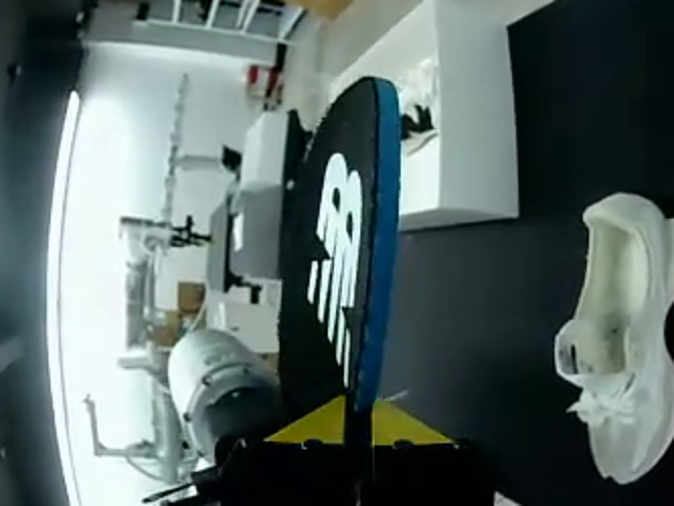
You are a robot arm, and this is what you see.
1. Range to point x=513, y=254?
21.8 inches.
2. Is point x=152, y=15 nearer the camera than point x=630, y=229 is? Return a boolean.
False
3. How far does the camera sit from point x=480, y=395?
23.4 inches.
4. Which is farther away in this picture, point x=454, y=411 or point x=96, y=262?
Point x=96, y=262.
